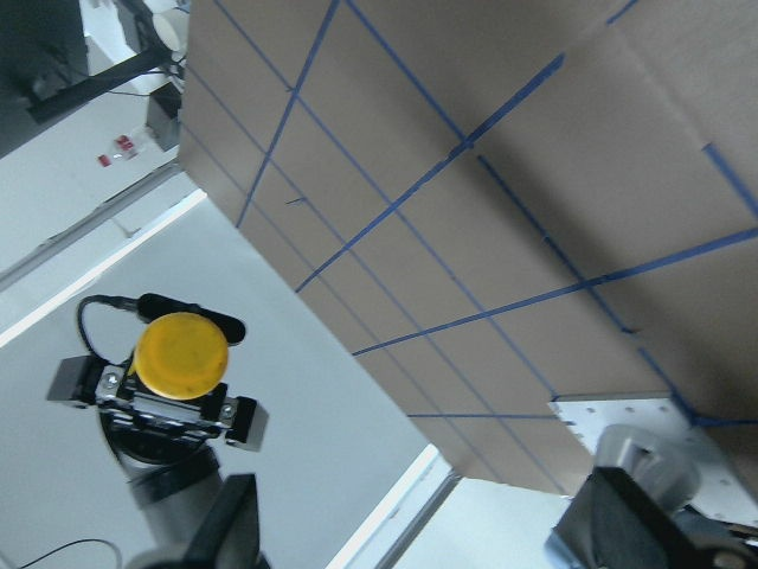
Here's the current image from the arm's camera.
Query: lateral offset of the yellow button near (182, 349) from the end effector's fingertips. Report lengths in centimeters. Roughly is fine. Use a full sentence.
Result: To be in line with the yellow button near (182, 349), the fingertips should slide 10 centimeters left.
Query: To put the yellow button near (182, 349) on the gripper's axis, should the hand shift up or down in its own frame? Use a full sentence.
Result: For pointing at the yellow button near (182, 349), the required vertical shift in the gripper's own frame is up.
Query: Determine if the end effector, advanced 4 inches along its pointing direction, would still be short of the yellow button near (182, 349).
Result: no
